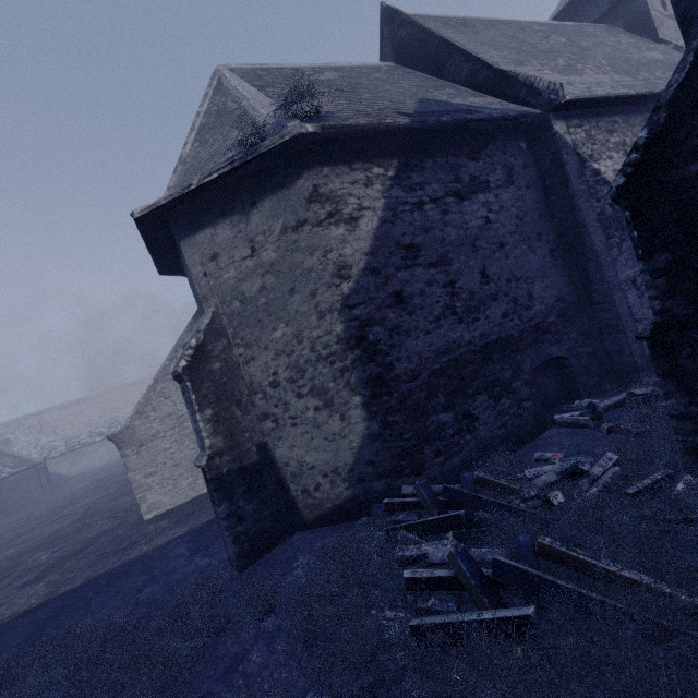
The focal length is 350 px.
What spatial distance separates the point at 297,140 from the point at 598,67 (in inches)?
448

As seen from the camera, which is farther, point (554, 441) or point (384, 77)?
point (384, 77)

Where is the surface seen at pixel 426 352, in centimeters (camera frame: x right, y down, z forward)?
(154, 8, 689)

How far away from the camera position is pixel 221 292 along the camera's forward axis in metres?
7.32

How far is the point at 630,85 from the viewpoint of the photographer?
9492 mm

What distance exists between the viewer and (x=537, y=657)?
2.96 meters

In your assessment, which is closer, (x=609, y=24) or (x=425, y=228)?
(x=425, y=228)

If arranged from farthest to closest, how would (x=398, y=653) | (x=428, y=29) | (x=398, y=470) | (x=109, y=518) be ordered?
(x=109, y=518) → (x=428, y=29) → (x=398, y=470) → (x=398, y=653)

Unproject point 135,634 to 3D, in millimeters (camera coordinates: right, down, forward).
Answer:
(-3224, 4313, 5277)

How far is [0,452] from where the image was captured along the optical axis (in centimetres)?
3156

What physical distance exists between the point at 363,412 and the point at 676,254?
16.4ft

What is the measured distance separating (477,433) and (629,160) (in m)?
5.01

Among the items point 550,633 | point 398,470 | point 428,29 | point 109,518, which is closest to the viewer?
point 550,633

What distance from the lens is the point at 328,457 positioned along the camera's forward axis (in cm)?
704

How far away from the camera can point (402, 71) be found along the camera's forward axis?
10914mm

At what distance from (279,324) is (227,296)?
133 cm

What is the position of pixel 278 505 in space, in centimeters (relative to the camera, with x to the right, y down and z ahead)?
(-148, 330, 736)

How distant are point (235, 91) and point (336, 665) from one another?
425 inches

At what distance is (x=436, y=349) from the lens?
698cm

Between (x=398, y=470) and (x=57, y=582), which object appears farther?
(x=57, y=582)

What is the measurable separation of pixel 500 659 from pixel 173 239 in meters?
9.74

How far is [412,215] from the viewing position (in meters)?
7.17

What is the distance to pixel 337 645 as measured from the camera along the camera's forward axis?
394 centimetres
